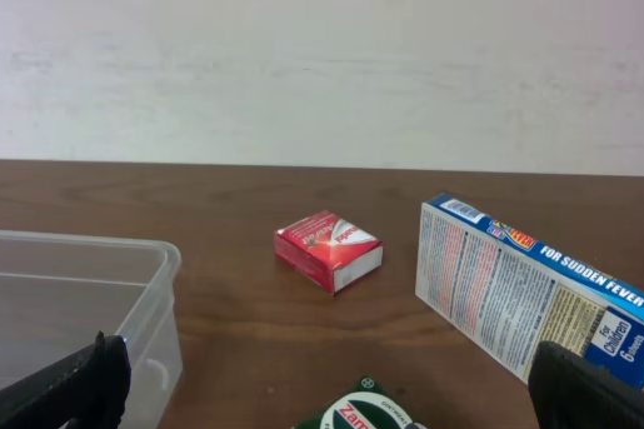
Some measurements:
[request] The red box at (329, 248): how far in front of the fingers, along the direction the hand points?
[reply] 25.8 centimetres
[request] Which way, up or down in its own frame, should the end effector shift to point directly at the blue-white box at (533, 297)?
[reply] down
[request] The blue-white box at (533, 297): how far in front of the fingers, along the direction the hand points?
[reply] 14.6 centimetres
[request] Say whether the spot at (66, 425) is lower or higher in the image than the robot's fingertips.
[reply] lower
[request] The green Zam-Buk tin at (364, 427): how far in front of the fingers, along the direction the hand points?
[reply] 9.2 centimetres
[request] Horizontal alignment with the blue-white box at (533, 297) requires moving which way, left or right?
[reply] right
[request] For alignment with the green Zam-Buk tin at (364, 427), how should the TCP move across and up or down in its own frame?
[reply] right 2.0 centimetres and down 13.3 centimetres
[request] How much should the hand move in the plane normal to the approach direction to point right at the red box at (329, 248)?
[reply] left 0.1 centimetres and down 10.4 centimetres
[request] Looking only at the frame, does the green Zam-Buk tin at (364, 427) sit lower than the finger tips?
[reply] yes
